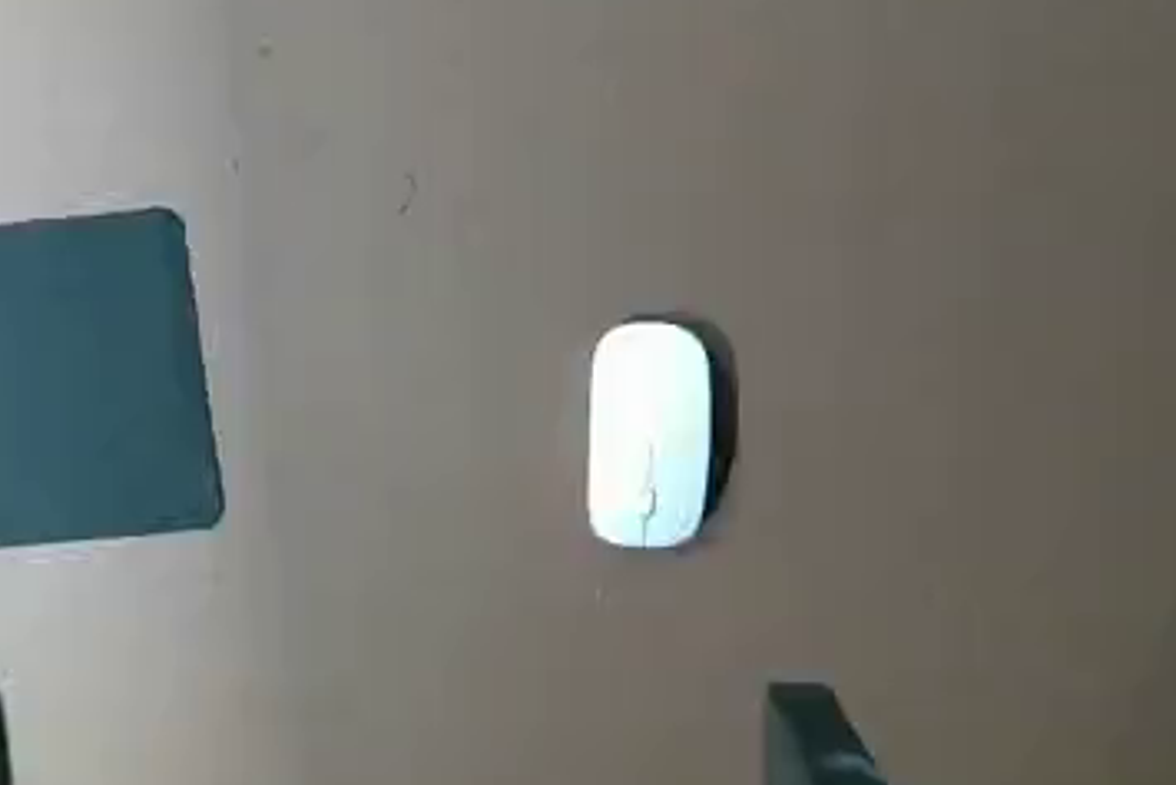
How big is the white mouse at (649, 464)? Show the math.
Real size ≈ 10.9 cm
Edges: (647, 548), (655, 323)
Apparent size = sqrt((655 - 647)^2 + (548 - 323)^2) = 225 px
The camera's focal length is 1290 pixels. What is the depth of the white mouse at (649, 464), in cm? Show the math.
Distance = focal length * real size / apparent size = 1290 * 10.9 / 225 = 62.5 cm
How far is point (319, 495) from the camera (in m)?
0.64
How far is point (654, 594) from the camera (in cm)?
64.2
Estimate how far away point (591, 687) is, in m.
0.65
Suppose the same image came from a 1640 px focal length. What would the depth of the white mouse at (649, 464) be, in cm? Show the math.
Distance = focal length * real size / apparent size = 1640 * 10.9 / 225 = 79.4 cm
